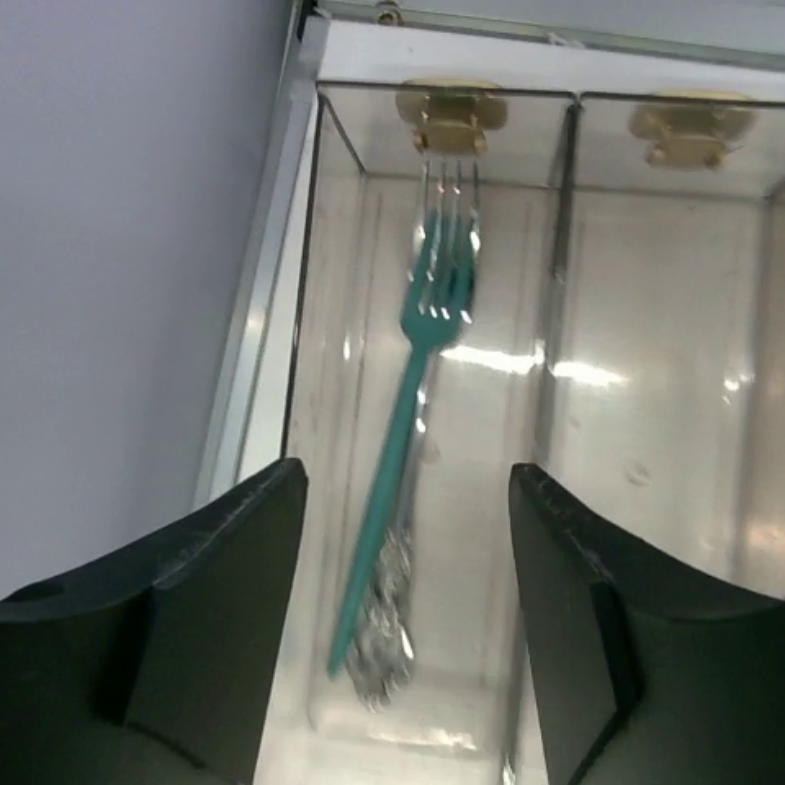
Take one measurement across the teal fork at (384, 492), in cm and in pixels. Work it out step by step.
Actual size ≈ 18.4 cm
Edges: (337, 670), (458, 217)
Size in pixels = √((458 - 337)² + (670 - 217)²) = 469 px
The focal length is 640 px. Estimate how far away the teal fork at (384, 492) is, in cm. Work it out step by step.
Depth = focal length · actual size / size in pixels = 640 · 18.4 / 469 = 25.1 cm
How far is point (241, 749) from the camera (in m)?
0.11
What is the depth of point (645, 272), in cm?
24.6
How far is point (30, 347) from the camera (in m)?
0.17
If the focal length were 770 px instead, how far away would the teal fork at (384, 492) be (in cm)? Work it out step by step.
Depth = focal length · actual size / size in pixels = 770 · 18.4 / 469 = 30.2 cm
